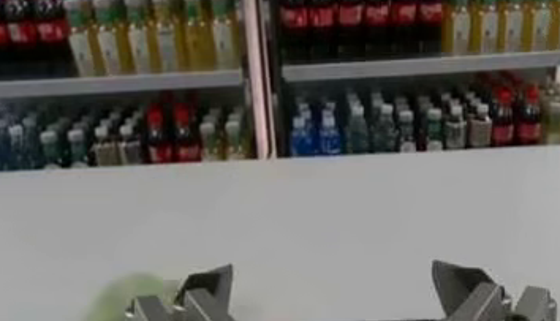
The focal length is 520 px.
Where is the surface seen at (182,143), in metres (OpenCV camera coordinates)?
(-0.264, -0.045, 1.496)

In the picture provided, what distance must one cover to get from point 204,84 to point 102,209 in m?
0.918

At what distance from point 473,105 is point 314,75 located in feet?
1.611

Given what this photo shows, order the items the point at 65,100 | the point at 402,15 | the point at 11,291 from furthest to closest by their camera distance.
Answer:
1. the point at 65,100
2. the point at 402,15
3. the point at 11,291

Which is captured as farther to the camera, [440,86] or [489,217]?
[440,86]

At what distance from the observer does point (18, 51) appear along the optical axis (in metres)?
1.447

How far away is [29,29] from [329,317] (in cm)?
132.2

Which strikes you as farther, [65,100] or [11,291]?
[65,100]

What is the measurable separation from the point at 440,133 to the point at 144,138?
0.841m

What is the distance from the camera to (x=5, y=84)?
4.696 feet

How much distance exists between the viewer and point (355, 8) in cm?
138.6

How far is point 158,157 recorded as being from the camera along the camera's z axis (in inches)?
58.90

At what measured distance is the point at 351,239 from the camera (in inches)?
17.89

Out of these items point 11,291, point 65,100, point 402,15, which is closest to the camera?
point 11,291

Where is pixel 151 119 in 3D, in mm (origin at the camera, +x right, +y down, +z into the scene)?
(-349, -110, 1499)

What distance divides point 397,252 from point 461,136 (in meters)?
1.117

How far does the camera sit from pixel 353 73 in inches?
55.49

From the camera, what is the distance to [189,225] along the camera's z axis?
0.506 metres

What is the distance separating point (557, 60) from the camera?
1.378 meters

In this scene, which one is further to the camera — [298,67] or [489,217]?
[298,67]

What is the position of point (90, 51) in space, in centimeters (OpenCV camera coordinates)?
(-48.2, -27.8, 143.4)

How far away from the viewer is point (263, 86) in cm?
132.5

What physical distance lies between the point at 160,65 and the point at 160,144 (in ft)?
0.701
